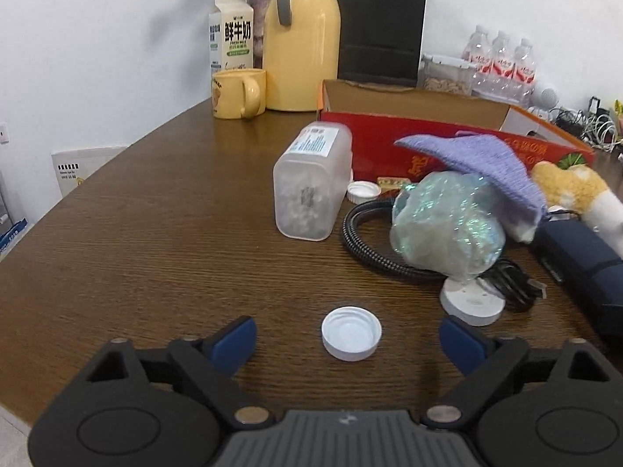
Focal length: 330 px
Approaching the yellow mug to sweep it over to the white bottle cap seen at (352, 330): come at it from the right or left, in camera terms?
left
When rendering a z-buffer whose values increase with distance from the camera, which has the larger value, the white bottle cap seen at (352, 330) or the yellow mug?
the yellow mug
If x were measured rightward from the left edge, which of the cardboard box seen at (406, 109) and the image centre would have the higher x, the centre or the object?
the object
Is this statement false or true: the yellow mug is not to the right of the white bottle cap seen at (352, 330)?
true
In a Cartesian frame with y pointing up over the image, would subtracting the y of the white bottle cap seen at (352, 330) from the y of the yellow mug give a positive or negative number?
positive
Making a collage where they overlap and the real depth order is kept, which of the white bottle cap seen at (352, 330) or the yellow mug goes behind?
the yellow mug
